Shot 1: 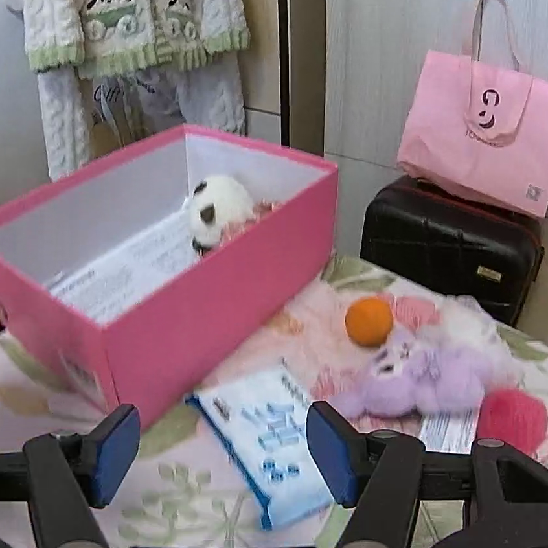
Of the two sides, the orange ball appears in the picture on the right.
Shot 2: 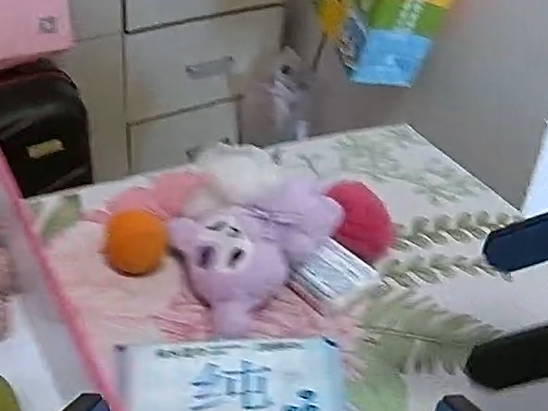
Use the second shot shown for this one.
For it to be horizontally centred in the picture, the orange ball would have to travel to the right.
